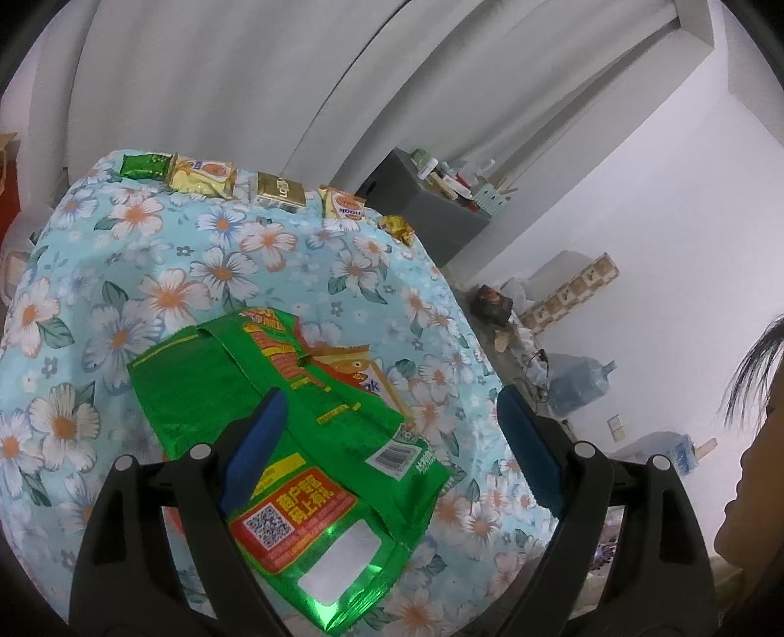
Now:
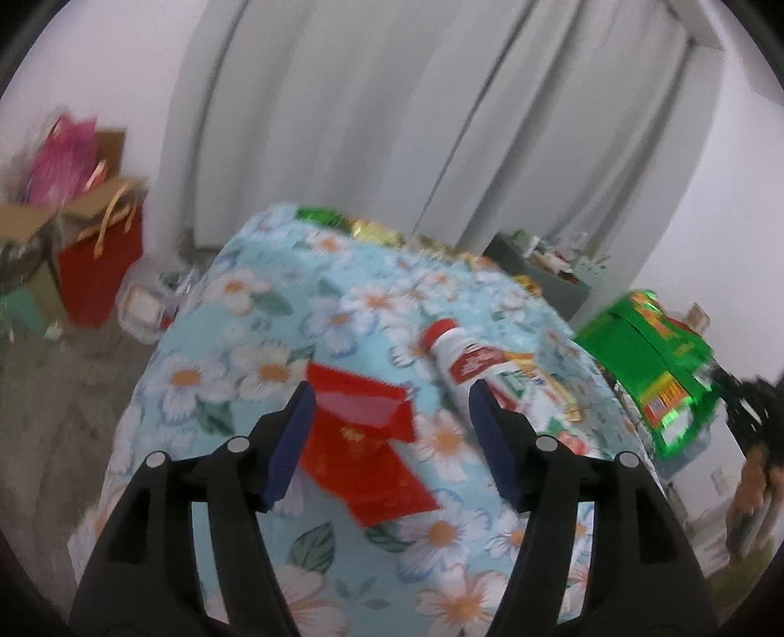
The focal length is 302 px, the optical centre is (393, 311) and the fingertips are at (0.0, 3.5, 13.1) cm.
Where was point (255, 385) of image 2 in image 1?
[53, 446]
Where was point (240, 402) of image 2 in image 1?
[47, 470]
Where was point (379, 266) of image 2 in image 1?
[189, 234]
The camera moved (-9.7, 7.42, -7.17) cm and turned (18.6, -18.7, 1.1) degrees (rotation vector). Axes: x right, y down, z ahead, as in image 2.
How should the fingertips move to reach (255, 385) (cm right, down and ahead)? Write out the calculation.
Same point in image 1: (53, 446)
Lens distortion: too large to triangulate
Estimated depth ~ 18.3 cm
Right of the camera ~ -9.2 cm
Down from the camera ~ 5.0 cm
From the fingertips = (right, down, depth) - fingertips = (-9.2, 5.0, 18.3) - (0.0, 3.5, 13.1) = (-9.2, 1.5, 5.2) cm
Between the fingers? no
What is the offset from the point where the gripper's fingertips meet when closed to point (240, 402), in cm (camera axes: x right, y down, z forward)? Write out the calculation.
Same point in image 1: (47, 470)
Lens distortion: too large to triangulate
Estimated depth ~ 16.8 cm
Right of the camera ~ -9.7 cm
Down from the camera ~ 5.8 cm
From the fingertips = (right, down, depth) - fingertips = (-9.7, 5.8, 16.8) - (0.0, 3.5, 13.1) = (-9.7, 2.3, 3.7) cm
Between the fingers? no
